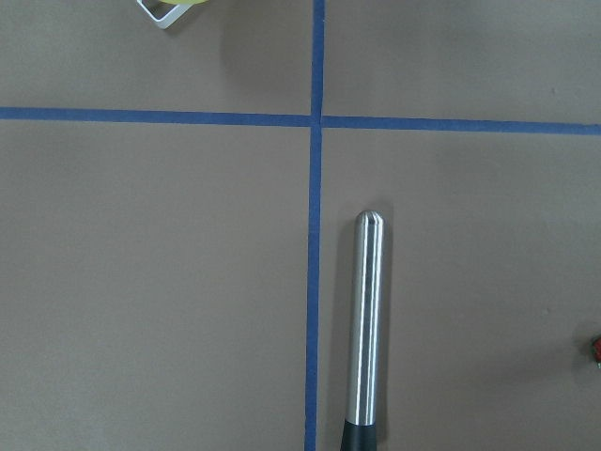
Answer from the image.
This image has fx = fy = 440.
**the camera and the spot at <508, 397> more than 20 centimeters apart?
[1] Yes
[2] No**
[1]

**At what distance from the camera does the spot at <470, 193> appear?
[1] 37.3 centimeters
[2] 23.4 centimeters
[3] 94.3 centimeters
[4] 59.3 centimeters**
[1]

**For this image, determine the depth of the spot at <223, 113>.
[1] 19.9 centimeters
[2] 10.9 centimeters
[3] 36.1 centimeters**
[3]

